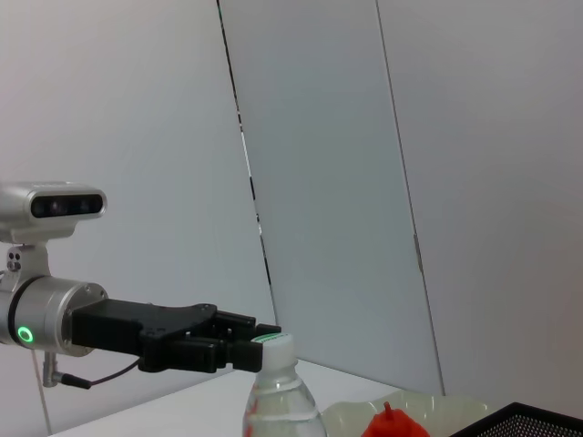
Question: How far is the surface at <20, 418> from where the picture was taken?
A. 138.0 cm B. 81.2 cm
Answer: B

Question: How far is the surface at <547, 335> from where the picture was taken?
A. 104.5 cm B. 29.0 cm C. 55.1 cm
Answer: C

Question: How far is the surface at <293, 395> from where the picture was taken?
A. 38.3 cm B. 25.1 cm
Answer: A

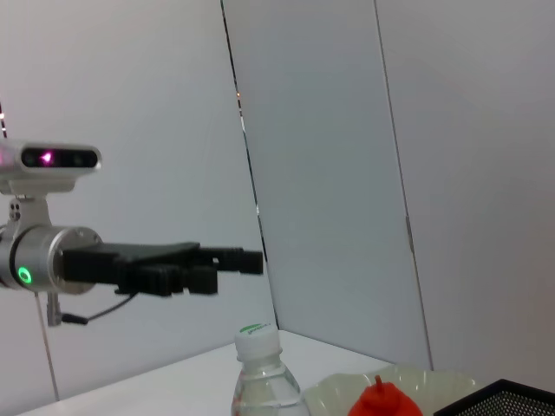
Question: How far is the surface at <445, 114> from where the picture was taken?
A. 58.7 cm B. 37.5 cm C. 91.8 cm
Answer: A

Question: How far is the surface at <142, 56> from where the picture was taken?
A. 54.3 cm B. 90.4 cm C. 32.6 cm
Answer: B

Question: How far is the surface at <166, 352> from where the picture was taken?
A. 12.2 cm B. 92.2 cm C. 47.0 cm D. 24.0 cm
Answer: B

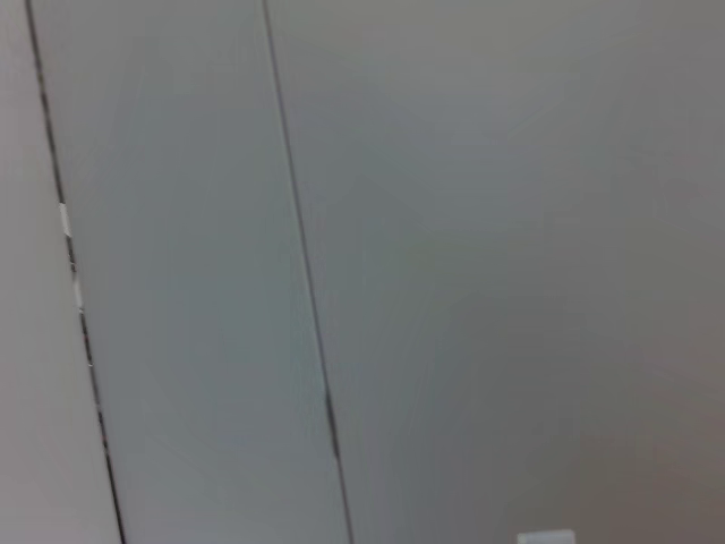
Question: How far is the surface at <228, 425> from where the picture was taken?
A. 40.8 cm B. 28.6 cm C. 58.4 cm D. 20.0 cm
Answer: C

Question: How far is the surface at <79, 456> from where the picture was taken?
A. 75.1 cm B. 152.6 cm
Answer: A

Question: How far is the surface at <616, 411> from where the picture was taken?
A. 64.3 cm B. 33.0 cm
Answer: B

